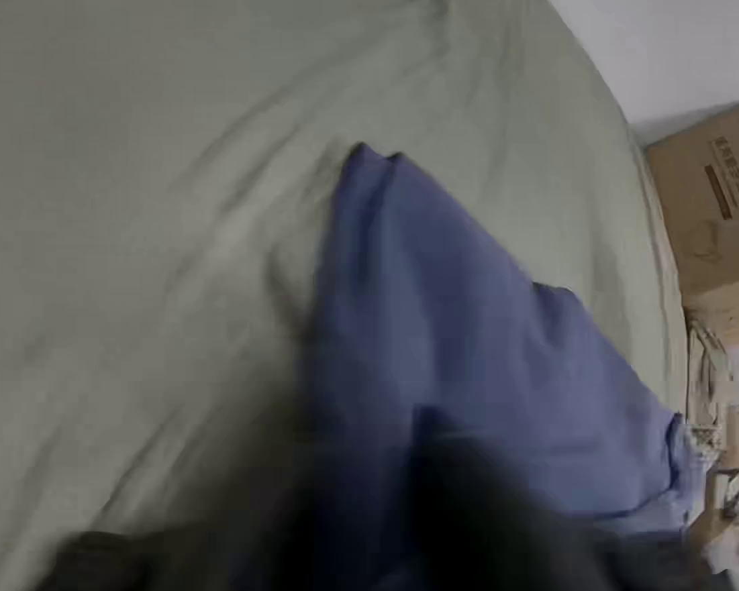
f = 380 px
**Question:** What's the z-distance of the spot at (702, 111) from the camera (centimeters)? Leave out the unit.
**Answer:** 83.5

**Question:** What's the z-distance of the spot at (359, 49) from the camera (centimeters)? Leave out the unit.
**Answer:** 14.2

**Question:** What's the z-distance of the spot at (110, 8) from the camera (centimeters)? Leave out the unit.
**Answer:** 7.7

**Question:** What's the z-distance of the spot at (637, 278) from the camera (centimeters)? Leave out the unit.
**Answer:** 36.9

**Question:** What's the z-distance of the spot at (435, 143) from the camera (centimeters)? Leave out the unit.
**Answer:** 16.2

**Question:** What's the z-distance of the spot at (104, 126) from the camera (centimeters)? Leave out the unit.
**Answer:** 7.6

